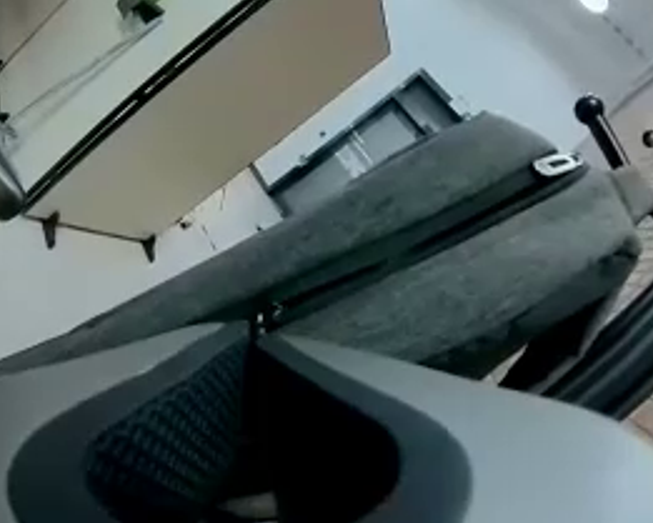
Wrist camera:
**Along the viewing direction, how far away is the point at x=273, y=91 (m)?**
1.479 m

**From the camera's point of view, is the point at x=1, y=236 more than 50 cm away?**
yep

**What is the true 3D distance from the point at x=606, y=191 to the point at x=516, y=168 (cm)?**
5.2 cm

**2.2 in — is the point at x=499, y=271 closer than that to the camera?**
nope

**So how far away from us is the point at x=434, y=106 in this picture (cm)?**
447.2 cm

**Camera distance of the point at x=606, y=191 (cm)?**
16.2 cm

